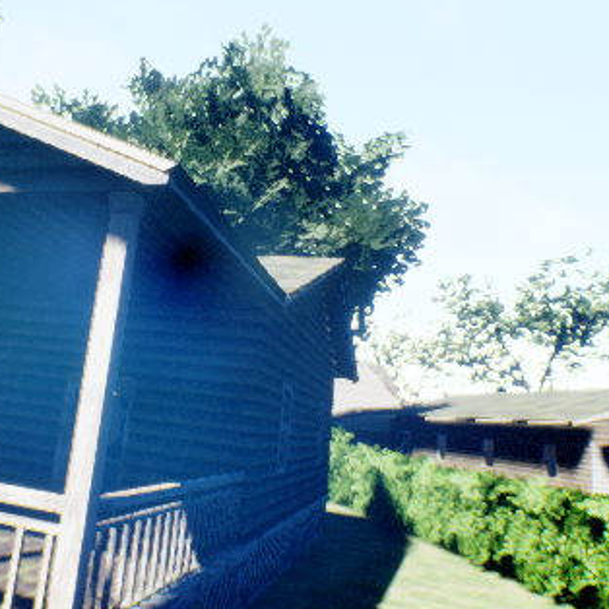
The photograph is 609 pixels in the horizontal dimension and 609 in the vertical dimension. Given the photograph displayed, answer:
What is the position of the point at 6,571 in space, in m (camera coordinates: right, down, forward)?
(-3.10, 2.77, 6.20)

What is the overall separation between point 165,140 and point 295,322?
2409 cm

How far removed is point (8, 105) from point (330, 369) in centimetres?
1472

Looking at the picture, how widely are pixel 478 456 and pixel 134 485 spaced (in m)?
30.6

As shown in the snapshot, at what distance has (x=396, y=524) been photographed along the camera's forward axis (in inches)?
844

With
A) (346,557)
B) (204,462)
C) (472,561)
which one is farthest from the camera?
(472,561)

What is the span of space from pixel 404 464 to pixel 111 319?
715 inches

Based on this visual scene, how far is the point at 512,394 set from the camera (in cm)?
4234

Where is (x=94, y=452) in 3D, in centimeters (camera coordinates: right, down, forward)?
(-158, 110, 451)

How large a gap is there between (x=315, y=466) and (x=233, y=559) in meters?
8.08

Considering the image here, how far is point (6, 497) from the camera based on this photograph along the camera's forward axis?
459cm

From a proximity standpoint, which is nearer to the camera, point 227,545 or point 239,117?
point 227,545

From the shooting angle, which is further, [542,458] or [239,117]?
[239,117]

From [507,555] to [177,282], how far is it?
12.8 meters

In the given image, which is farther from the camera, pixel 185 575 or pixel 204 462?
pixel 204 462

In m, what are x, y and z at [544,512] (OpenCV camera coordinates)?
(4.95, 4.41, 15.00)

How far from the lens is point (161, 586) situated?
619cm

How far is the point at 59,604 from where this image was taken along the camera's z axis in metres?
4.33

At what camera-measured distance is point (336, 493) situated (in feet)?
86.4

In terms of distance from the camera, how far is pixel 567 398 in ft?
116

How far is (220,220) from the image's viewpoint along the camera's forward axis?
17.5 ft

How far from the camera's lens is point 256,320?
9722 millimetres

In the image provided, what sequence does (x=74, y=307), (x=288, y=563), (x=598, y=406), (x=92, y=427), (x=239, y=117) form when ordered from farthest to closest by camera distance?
(x=239, y=117)
(x=598, y=406)
(x=288, y=563)
(x=74, y=307)
(x=92, y=427)
